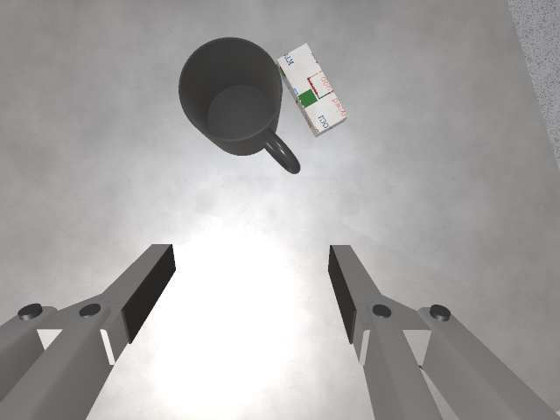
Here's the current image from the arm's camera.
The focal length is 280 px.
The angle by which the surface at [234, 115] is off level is 0 deg.
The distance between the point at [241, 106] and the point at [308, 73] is 7.4cm.
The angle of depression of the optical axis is 89 deg.
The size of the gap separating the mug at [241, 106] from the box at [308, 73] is 2.0cm.
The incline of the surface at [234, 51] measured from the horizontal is 89 deg.
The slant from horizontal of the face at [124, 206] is 0 deg.
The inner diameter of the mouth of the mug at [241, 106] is 7.6cm.
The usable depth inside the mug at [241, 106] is 7.4cm.
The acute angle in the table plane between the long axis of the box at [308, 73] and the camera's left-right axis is 60 deg.
